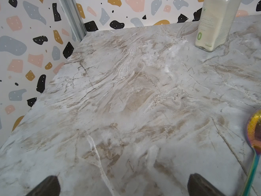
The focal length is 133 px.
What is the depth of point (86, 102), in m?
0.249
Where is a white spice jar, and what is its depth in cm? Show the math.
Pixel: (218, 19)
Endpoints: (202, 7), (233, 19)
Size in the image = √((233 - 202)² + (19 - 7)²) = 33 px
Actual size ≈ 5.6 cm
Depth = focal length · actual size / size in the image = 133 · 5.6 / 33 = 22.6 cm
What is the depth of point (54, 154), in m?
0.196
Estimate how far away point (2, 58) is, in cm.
26.7
